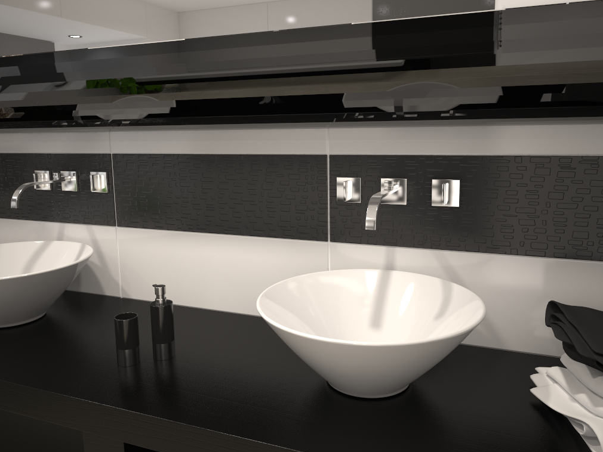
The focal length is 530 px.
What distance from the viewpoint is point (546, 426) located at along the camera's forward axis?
3.78ft

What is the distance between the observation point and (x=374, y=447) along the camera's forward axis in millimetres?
1086

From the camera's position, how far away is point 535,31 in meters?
1.14

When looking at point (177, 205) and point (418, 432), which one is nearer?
point (418, 432)

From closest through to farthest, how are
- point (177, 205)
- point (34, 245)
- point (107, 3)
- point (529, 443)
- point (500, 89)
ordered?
point (529, 443) < point (500, 89) < point (107, 3) < point (177, 205) < point (34, 245)

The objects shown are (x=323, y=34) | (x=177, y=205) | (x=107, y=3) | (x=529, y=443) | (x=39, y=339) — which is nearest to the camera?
(x=529, y=443)

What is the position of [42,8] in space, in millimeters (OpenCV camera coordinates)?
(-815, -683, 1637)

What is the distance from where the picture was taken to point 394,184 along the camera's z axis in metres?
1.56

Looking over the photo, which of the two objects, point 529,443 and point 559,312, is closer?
point 529,443

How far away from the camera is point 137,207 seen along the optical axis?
1958 mm

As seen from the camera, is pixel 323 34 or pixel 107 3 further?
pixel 107 3

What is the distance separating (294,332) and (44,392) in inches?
27.2

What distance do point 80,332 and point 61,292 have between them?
0.19 m

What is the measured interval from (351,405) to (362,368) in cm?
16

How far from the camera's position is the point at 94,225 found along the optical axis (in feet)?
6.76

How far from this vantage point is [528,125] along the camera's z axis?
1.41m

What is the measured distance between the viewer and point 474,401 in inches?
49.4

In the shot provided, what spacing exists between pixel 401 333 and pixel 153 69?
103 cm

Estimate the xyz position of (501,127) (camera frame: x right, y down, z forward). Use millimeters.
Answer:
(545, -269, 1431)

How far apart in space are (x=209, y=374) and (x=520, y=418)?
0.76 meters

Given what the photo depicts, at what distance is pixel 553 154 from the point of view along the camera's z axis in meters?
1.40

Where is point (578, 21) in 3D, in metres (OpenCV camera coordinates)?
(0.58, -0.43, 1.10)

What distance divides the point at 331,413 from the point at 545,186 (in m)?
0.81
